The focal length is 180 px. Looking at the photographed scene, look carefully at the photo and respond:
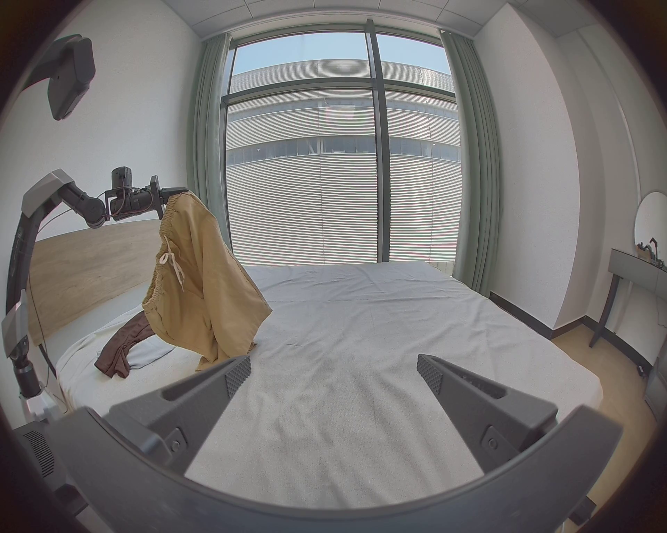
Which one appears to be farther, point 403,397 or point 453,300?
point 453,300

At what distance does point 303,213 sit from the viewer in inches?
60.40

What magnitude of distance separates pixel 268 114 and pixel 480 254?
7.576 ft

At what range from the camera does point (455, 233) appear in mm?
1441

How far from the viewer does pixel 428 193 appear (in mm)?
1376

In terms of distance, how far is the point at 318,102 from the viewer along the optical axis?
1.281 m

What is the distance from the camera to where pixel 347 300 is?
2.712ft

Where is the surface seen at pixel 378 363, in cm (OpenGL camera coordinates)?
(12.3, -25.9, -44.1)

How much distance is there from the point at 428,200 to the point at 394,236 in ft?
1.439

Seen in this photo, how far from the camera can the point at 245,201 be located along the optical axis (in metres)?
1.502

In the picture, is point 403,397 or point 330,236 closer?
point 403,397

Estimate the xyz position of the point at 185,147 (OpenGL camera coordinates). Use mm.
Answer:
(-1353, 1088, -1166)

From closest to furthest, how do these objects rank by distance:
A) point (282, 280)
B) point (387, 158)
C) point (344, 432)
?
point (344, 432) → point (282, 280) → point (387, 158)

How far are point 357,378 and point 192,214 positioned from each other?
57.8 centimetres

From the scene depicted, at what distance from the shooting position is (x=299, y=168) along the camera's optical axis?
1441 mm

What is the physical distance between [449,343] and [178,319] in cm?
79.1

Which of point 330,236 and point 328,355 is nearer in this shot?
point 328,355

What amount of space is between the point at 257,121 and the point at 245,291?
1.716 meters

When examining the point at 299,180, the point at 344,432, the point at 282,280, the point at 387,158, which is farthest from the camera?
the point at 299,180

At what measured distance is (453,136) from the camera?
48.28 inches

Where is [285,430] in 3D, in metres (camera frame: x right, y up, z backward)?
(-0.093, -0.323, -0.272)

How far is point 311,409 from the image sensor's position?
1.058 feet

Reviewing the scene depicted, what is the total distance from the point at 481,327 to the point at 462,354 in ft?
0.660
